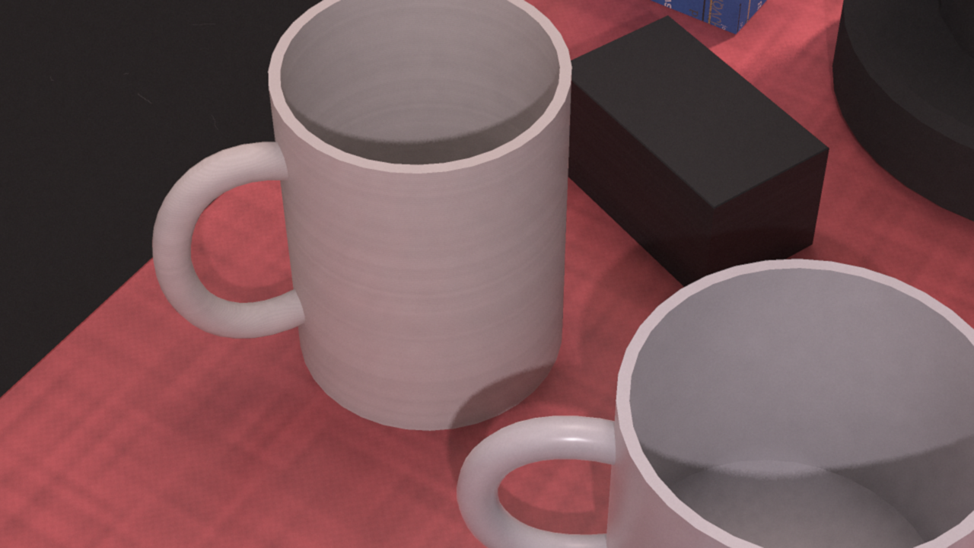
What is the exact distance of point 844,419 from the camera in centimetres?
47.8

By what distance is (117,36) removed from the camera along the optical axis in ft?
6.778

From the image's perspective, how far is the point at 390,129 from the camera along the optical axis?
525 millimetres

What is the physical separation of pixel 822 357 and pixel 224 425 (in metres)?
0.166

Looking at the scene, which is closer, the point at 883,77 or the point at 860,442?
the point at 860,442

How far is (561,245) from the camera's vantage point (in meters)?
0.497

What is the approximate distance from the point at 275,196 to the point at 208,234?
25 mm

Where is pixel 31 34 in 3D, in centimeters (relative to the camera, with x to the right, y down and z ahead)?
(-51.3, -27.0, 207.0)

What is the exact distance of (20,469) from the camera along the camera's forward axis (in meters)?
0.502

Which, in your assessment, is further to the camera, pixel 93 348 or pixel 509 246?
pixel 93 348

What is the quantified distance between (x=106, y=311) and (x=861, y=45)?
24.5 centimetres

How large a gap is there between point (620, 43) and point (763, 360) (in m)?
0.135

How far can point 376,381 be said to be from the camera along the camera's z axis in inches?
19.64

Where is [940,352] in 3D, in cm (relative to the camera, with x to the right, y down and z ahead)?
(10.8, 1.9, 43.9)

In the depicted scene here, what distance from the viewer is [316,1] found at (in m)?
2.108

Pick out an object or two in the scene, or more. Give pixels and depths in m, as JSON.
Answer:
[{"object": "mug", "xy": [404, 245], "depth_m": 0.457}]

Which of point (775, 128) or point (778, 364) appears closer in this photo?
point (778, 364)

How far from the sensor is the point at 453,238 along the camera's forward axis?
1.497 feet
